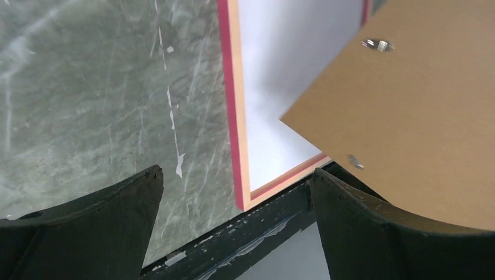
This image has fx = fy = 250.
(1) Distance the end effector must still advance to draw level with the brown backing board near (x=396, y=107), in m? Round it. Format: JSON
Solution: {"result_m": 0.10}
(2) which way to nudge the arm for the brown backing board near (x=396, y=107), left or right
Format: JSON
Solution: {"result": "right"}
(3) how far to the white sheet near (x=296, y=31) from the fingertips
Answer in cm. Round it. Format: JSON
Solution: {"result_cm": 30}
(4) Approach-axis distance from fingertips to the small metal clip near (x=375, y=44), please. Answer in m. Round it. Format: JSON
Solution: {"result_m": 0.14}
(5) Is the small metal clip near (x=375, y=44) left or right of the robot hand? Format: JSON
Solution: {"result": "right"}
